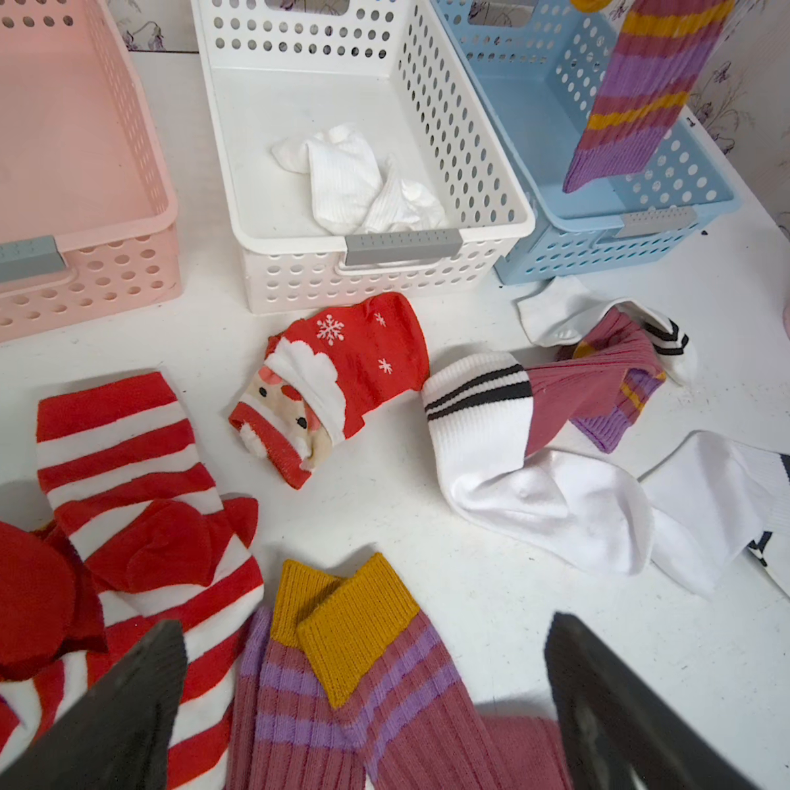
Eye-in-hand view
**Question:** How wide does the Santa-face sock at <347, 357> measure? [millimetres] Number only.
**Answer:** 76

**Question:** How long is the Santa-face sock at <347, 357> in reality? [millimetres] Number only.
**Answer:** 156

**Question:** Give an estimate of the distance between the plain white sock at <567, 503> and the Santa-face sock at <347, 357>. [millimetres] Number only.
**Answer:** 174

